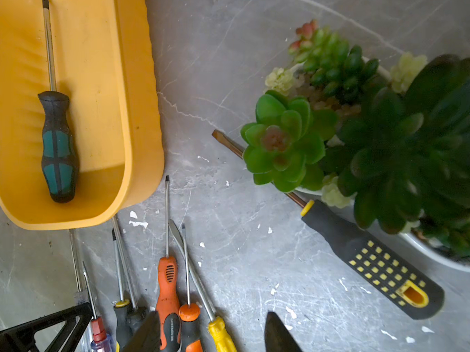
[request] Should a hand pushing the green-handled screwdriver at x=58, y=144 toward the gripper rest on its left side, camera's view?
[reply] Yes.
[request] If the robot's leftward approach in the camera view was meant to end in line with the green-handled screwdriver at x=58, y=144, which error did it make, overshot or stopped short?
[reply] Stopped short.
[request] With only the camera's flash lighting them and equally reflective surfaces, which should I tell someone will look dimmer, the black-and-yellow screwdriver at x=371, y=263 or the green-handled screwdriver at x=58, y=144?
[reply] The green-handled screwdriver.
